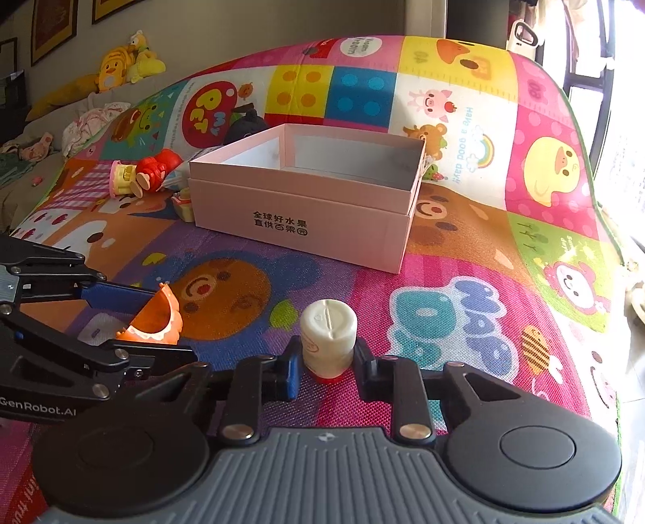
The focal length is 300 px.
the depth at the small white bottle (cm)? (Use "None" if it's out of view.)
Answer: 11.6
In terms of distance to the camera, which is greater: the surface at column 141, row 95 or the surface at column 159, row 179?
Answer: surface at column 141, row 95
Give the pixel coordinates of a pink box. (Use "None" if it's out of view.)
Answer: column 298, row 210
